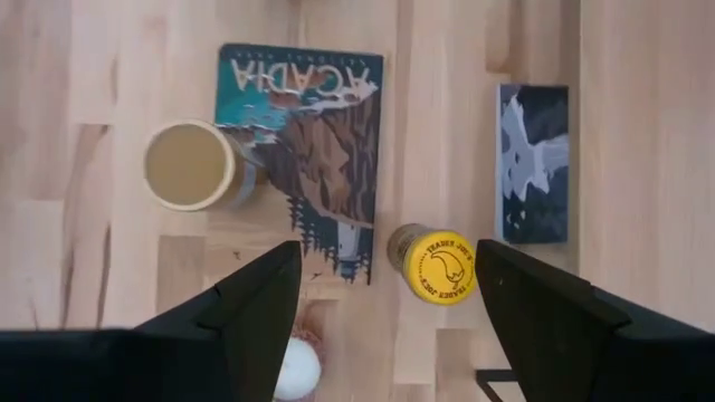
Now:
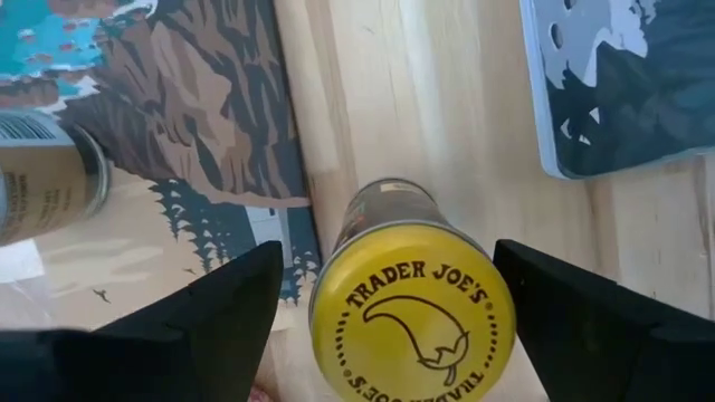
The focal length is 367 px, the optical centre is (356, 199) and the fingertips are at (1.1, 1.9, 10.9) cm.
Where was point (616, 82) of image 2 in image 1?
[533, 201]
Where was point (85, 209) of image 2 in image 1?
[235, 201]
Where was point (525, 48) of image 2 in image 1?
[495, 175]
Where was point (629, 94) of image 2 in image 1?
[539, 208]
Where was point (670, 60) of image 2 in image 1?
[558, 197]
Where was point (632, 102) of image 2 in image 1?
[540, 212]
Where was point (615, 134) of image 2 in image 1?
[530, 226]
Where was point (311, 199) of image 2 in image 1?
[373, 225]
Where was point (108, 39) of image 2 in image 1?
[291, 120]
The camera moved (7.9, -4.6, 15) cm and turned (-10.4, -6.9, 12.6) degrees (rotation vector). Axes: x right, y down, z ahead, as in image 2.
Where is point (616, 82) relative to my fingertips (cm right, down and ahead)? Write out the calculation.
Match in image 1: (533, 201)
Lens distortion: small
With the camera's turn undone = (533, 201) rotated by (10.4, 6.9, -12.6) degrees = (585, 84)
Disparity in x = 585 - 616 = -31 px
Pixels from centre = 585 - 356 = 229 px
Depth = (focal length · move right - pixels from centre · move ahead) / disparity = (367 · 7.9 - 229 · 15) / (-31) = (2899.3 - 3435) / (-31) = -535.7 / (-31) = 17.3 cm
Right of the camera ≈ 12.4 cm
Down from the camera ≈ -5.6 cm
Offset = (right, down, depth) - fingertips = (12.4, -5.6, 17.3) - (1.1, 1.9, 10.9) = (11.3, -7.5, 6.4) cm
Would the fingertips close on that exact spot? no
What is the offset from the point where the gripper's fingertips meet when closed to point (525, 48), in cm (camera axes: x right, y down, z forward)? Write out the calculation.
Match in image 1: (495, 175)
Lens distortion: small, but the point shifts too little to triangulate reliably
Estimated depth ≈ 17.3 cm
Right of the camera = (x - centre x) · depth / focal length = (525 - 356) · 17.3 / 367 = 8.0 cm
Down from the camera = (y - centre y) · depth / focal length = (48 - 199) · 17.3 / 367 = -7.1 cm
Offset = (right, down, depth) - fingertips = (8.0, -7.1, 17.3) - (1.1, 1.9, 10.9) = (6.9, -9.0, 6.4) cm
Would the fingertips close on that exact spot? no
